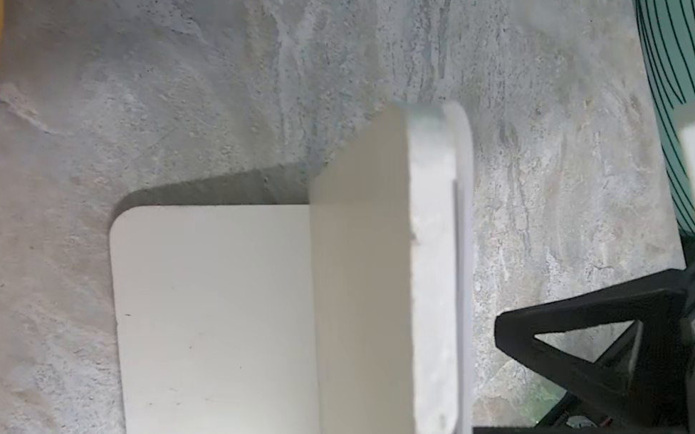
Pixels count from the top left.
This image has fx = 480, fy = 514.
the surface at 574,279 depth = 39.0 cm.
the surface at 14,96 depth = 25.1 cm.
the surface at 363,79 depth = 31.3 cm.
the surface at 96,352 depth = 25.8 cm.
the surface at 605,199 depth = 40.7 cm.
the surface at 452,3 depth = 34.1 cm.
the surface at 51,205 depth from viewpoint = 25.4 cm.
